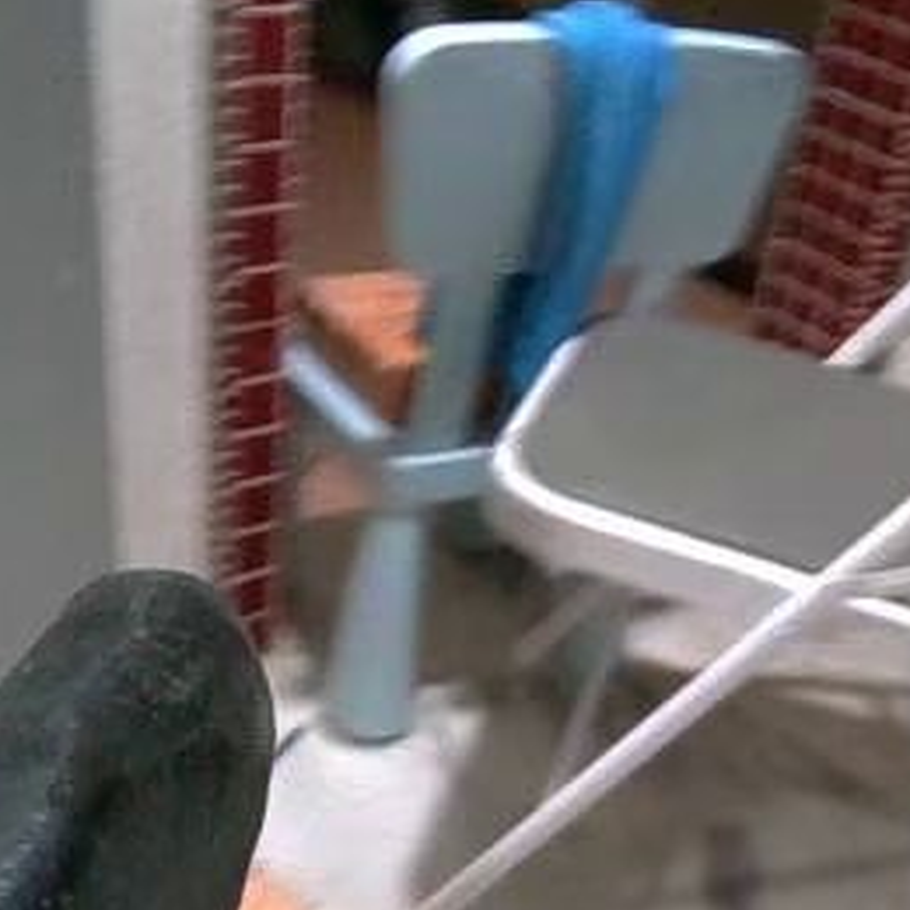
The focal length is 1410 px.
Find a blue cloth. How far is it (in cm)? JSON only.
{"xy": [617, 57], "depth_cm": 101.2}
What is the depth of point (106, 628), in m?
0.09
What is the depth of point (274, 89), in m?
1.08
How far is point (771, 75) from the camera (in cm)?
112.7
